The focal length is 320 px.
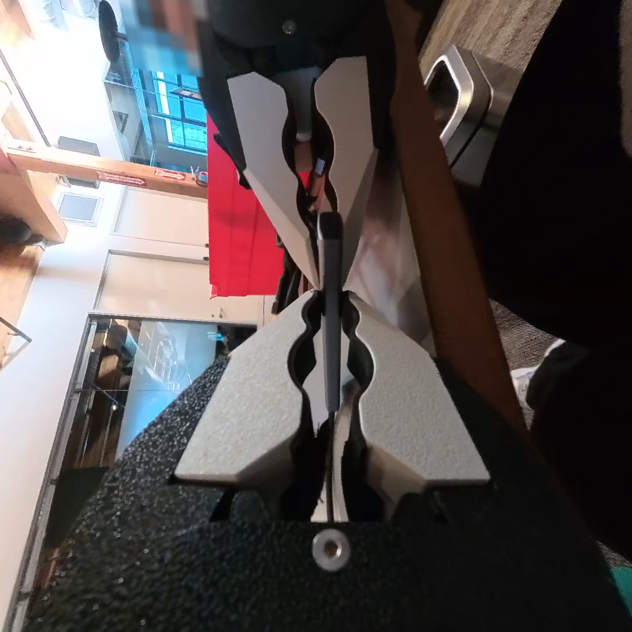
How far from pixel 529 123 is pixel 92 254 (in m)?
5.246

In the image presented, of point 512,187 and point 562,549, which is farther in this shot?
point 512,187

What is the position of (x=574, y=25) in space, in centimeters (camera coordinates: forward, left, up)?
(18.2, -14.8, 16.5)

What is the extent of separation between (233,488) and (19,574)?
447.2 cm

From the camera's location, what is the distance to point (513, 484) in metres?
0.060

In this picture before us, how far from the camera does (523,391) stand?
2.377ft

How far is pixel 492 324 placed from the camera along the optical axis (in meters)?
0.126

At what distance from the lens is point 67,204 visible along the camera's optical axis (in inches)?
180.40

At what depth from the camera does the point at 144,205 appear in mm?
4938

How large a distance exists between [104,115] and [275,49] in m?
5.578

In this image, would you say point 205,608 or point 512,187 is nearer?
point 205,608

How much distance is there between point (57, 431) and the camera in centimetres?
340.2

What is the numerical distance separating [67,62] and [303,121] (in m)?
5.579

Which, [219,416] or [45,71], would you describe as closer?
[219,416]

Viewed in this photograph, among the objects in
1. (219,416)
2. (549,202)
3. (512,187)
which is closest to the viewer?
(219,416)

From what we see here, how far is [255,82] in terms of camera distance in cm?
15.1

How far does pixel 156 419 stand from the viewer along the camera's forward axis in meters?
0.076

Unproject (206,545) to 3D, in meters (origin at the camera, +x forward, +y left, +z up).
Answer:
(0.049, 0.017, -0.036)

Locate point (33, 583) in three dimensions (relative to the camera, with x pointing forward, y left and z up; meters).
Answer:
(2.958, 2.598, -2.480)

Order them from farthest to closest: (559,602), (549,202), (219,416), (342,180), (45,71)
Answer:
(45,71) > (549,202) > (342,180) > (219,416) > (559,602)

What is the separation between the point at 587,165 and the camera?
0.173 metres

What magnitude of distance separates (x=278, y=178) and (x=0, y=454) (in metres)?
4.574

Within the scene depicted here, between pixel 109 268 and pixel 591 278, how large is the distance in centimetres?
515.4
